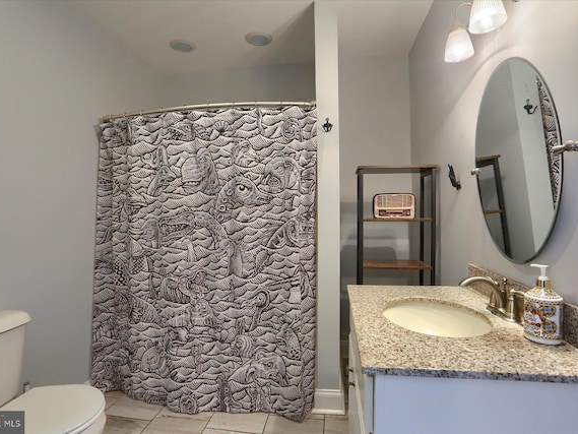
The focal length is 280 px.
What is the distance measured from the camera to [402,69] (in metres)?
2.52

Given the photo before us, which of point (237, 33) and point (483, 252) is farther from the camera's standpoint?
point (237, 33)

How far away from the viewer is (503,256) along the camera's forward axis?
117cm

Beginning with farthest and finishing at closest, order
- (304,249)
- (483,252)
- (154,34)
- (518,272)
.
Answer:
(154,34)
(304,249)
(483,252)
(518,272)

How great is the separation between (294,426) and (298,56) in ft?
9.17

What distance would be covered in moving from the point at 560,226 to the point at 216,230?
153 cm

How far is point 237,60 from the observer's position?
2.55m

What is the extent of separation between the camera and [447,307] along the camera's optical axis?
1.14m

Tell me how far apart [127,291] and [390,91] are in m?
2.67

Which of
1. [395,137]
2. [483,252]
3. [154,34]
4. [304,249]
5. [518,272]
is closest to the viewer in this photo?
[518,272]

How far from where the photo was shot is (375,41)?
7.56 ft

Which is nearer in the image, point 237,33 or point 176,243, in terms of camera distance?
point 176,243

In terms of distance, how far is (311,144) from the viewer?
1.72m

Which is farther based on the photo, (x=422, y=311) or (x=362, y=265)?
(x=362, y=265)

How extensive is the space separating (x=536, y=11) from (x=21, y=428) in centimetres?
240

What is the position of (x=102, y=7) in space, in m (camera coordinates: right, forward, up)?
(-1.25, 1.81, 1.40)

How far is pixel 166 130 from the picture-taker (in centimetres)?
176

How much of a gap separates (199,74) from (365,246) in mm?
2316

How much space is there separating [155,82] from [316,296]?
2.45m

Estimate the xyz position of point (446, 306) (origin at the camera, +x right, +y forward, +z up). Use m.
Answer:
(0.63, 1.14, -0.36)

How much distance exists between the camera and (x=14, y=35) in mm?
1449

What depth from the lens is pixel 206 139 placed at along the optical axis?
1729mm

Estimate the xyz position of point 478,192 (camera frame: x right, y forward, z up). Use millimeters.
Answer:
(900, 1356, 115)
